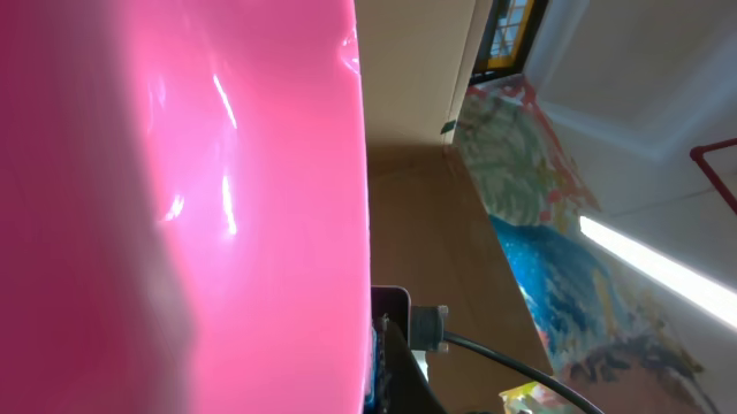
[request] From the camera, how far is the point at (457, 261), in centimeters?
[reply] It's roughly 100.9 cm from the lens.
[request] The point at (312, 344) — depth, in centimeters?
[reply] Somewhere near 5.3 cm.
[request] Is the camera closer to the point at (683, 273) than to the point at (415, 39)?
[reply] no
[request] Checking: how far is the point at (377, 52) from my camera right now, in centimeters?
[reply] Looks like 72.9 cm.
[request] In this image, is the point at (647, 283) over 100 cm away from the camera?
[reply] yes
